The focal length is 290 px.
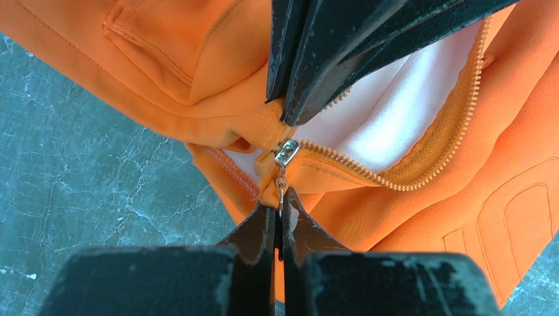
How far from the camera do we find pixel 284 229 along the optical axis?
93 mm

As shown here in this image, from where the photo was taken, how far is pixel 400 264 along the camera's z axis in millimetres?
32

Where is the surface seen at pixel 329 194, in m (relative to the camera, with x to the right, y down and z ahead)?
(0.030, 0.024, 0.188)

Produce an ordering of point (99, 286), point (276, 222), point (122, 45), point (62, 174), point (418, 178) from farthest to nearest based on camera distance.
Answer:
1. point (62, 174)
2. point (122, 45)
3. point (418, 178)
4. point (276, 222)
5. point (99, 286)

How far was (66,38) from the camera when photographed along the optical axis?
15.0 cm

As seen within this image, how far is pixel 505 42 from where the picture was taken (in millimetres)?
171

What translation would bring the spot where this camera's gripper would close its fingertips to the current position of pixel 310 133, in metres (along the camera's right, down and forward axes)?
(0.018, -0.033, 0.020)

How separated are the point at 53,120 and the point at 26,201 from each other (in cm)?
6.9

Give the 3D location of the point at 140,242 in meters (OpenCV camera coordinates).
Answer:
(-0.113, 0.066, 0.224)

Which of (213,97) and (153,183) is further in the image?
(153,183)

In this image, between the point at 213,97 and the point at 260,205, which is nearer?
the point at 260,205

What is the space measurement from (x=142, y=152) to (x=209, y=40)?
0.123m

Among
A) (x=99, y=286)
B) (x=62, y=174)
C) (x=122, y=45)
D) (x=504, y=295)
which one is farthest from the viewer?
(x=62, y=174)

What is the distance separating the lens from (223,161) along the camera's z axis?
0.181 meters

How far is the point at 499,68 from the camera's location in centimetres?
16.7

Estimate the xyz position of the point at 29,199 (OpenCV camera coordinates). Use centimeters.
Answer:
(-20.5, 3.3, 22.8)

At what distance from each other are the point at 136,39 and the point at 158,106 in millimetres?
42

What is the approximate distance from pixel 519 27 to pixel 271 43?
6.82 inches

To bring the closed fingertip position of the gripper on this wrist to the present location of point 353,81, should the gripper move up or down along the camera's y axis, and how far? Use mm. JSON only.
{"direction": "up", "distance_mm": 45}

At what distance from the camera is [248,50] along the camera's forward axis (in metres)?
0.141

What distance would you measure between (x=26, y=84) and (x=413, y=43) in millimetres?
288

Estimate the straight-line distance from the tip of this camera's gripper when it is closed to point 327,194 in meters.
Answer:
0.050

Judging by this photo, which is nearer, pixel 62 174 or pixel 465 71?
pixel 465 71

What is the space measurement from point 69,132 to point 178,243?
12.5 centimetres

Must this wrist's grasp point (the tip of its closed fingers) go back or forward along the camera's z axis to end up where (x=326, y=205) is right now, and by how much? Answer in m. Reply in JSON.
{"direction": "forward", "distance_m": 0.040}

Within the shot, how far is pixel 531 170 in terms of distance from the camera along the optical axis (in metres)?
0.175

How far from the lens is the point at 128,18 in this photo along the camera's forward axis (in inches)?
6.63
